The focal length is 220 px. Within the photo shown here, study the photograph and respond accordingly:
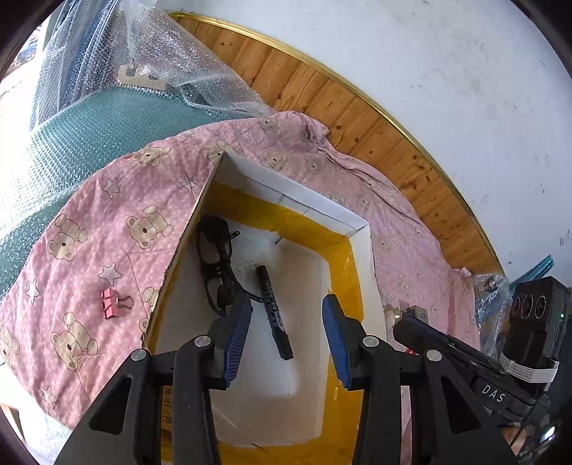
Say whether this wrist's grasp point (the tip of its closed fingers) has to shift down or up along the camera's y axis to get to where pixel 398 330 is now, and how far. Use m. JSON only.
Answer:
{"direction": "down", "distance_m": 0.033}

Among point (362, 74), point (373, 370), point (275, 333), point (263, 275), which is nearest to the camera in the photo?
point (373, 370)

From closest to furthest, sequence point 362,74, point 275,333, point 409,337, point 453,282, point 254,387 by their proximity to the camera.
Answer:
1. point 409,337
2. point 254,387
3. point 275,333
4. point 362,74
5. point 453,282

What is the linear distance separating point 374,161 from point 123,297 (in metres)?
0.70

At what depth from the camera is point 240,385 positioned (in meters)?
0.22

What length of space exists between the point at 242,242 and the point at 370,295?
195 millimetres

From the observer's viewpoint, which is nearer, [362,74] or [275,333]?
[275,333]

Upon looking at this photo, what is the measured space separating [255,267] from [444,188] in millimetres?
680

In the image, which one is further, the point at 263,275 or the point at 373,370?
the point at 263,275

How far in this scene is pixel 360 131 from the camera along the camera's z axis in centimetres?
56.1

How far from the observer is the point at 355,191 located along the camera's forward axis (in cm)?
56.3

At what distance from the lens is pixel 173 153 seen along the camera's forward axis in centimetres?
30.0

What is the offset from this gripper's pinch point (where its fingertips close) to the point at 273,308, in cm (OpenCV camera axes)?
(-1.6, 5.3, 15.1)

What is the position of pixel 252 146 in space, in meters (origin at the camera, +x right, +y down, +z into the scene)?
(-0.069, -0.198, 0.422)

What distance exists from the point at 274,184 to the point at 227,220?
9.5 centimetres

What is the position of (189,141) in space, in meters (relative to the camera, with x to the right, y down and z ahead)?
(-0.173, -0.181, 0.336)

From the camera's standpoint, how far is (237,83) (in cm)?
46.6

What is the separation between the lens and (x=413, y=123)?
0.49 m

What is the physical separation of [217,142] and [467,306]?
1.04 meters

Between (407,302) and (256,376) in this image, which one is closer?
(256,376)

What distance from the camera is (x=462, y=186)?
0.56m

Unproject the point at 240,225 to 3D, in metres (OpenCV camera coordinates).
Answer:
(-0.067, -0.025, 0.320)

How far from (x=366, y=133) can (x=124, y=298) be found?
678 mm

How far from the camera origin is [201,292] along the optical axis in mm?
252

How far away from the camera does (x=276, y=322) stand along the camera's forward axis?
275 mm

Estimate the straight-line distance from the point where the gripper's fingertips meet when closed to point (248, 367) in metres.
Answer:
0.16

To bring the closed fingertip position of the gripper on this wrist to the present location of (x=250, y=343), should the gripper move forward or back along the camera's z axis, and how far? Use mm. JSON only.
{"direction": "forward", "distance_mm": 121}
